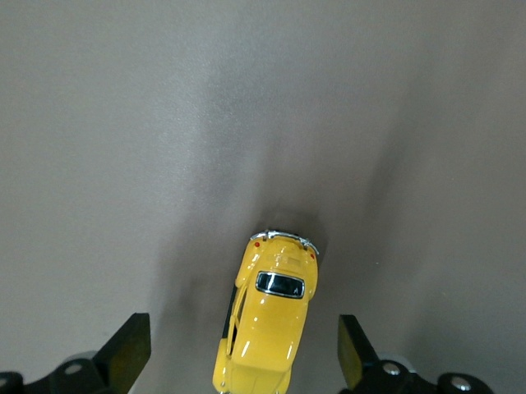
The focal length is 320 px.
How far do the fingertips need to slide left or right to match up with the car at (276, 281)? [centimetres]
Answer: Right 1.6 cm.
